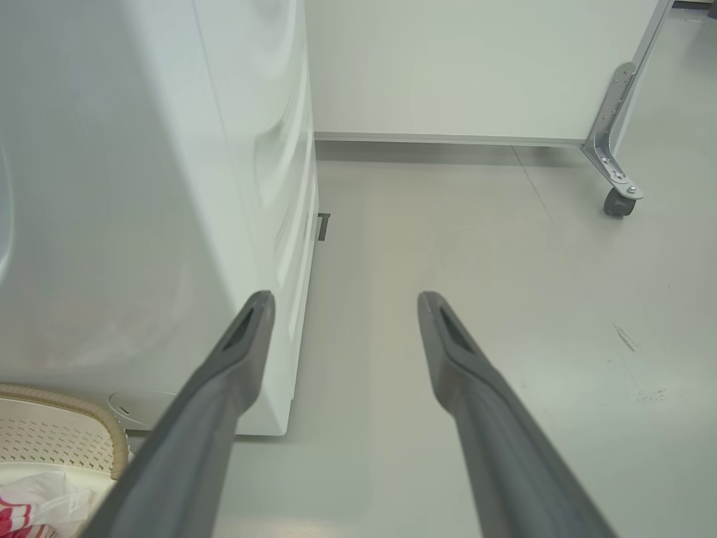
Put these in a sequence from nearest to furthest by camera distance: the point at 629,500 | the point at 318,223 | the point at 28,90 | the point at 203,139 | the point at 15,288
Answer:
1. the point at 28,90
2. the point at 203,139
3. the point at 15,288
4. the point at 629,500
5. the point at 318,223

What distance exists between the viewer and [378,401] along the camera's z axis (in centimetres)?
43.6

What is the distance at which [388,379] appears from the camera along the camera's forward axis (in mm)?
457

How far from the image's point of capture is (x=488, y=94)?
710 millimetres

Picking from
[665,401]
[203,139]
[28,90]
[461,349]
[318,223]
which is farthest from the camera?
[318,223]

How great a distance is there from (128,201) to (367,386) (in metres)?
0.357

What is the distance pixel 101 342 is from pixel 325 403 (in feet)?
0.846

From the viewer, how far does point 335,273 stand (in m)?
0.582

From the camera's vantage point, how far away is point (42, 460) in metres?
0.338

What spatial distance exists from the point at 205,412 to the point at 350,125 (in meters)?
0.771

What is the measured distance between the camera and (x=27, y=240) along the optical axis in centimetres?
17.1

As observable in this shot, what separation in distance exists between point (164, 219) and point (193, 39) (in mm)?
78

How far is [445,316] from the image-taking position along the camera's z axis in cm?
9.5

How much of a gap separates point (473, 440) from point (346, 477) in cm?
35.5

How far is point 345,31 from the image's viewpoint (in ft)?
2.073

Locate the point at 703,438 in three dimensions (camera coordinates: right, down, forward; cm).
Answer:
(39.1, 19.2, 42.6)

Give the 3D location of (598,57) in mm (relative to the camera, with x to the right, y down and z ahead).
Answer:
(420, -371, 656)

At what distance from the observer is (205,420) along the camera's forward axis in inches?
2.40

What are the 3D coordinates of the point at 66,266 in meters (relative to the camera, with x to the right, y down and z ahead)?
(-0.159, -0.001, 0.186)

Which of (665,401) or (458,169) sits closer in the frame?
(665,401)

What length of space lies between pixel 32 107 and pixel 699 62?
2.062 meters

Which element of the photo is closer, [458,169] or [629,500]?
[629,500]

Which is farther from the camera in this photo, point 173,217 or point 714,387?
point 714,387
